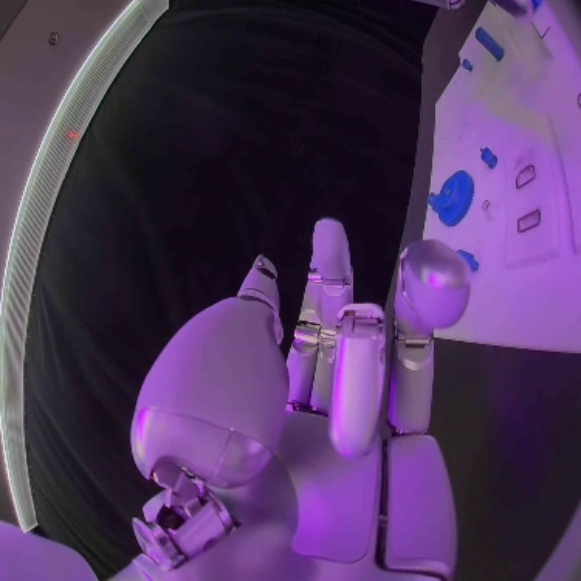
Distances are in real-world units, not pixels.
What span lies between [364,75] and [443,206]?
746mm

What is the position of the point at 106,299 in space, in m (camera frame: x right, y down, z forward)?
(-0.750, 0.033, 0.653)

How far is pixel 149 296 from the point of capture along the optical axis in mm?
644

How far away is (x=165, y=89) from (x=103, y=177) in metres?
0.465

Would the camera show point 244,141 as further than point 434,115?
Yes

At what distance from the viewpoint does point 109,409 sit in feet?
2.006

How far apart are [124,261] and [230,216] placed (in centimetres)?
46.4

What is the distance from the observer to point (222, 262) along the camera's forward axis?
0.639 m

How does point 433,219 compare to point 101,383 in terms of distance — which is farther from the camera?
point 101,383

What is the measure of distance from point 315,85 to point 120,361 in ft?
3.717

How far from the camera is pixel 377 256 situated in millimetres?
609

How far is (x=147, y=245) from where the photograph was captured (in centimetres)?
65.9

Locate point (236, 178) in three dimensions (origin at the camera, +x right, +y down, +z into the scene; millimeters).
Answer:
(-178, -301, 653)

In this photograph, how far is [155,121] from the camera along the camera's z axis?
0.705 metres

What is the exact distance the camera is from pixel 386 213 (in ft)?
2.017

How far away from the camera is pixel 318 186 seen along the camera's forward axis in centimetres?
63.5

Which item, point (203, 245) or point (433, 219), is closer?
point (433, 219)
